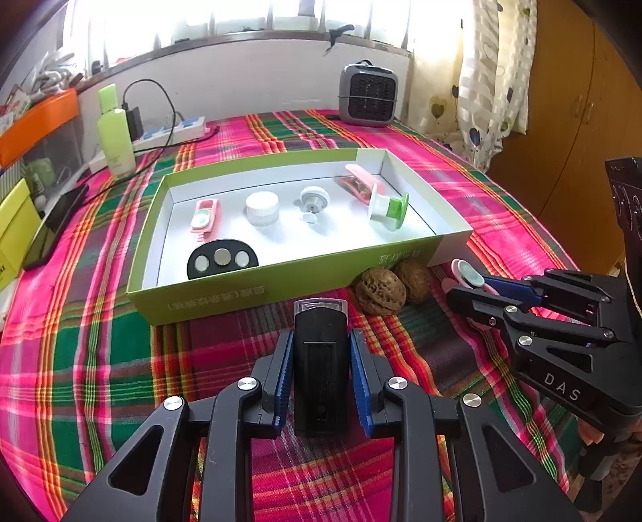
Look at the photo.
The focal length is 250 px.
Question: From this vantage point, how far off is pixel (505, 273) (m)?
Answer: 0.187

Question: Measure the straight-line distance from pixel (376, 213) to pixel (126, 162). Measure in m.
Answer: 0.366

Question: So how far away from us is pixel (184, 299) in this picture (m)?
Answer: 0.123

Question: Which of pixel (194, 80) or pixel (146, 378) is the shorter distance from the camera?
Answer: pixel (146, 378)

